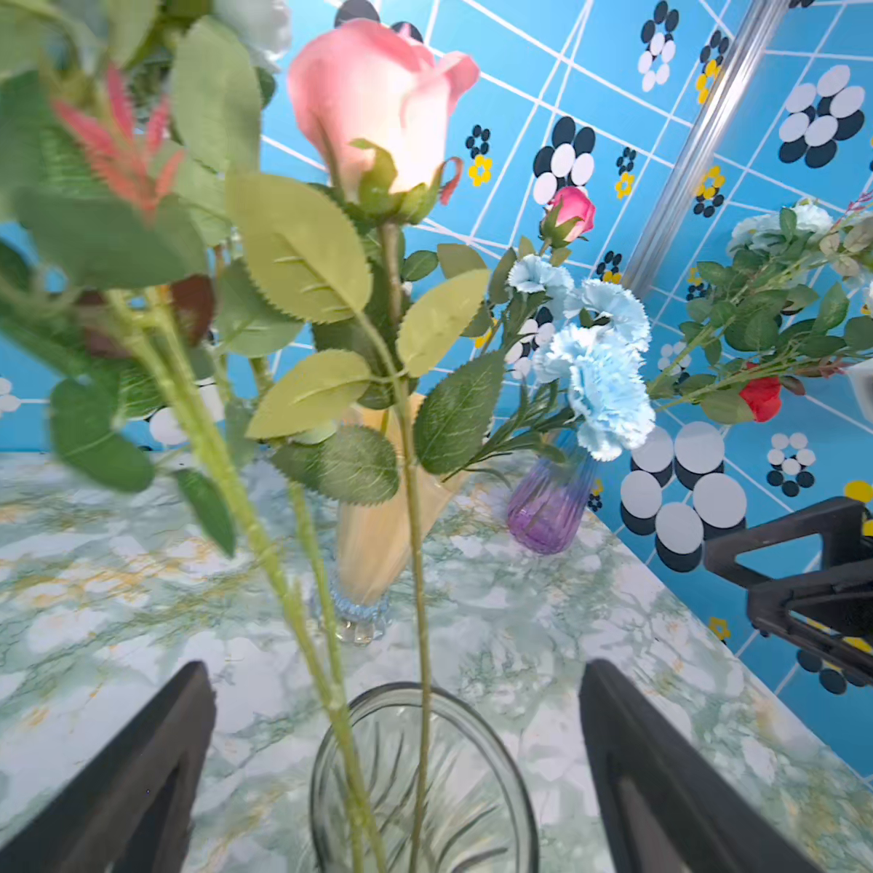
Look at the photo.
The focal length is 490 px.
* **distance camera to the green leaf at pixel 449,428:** 20.4 cm.
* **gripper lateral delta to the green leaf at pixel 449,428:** 2.6 cm to the right.
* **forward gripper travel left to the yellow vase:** 28.9 cm.
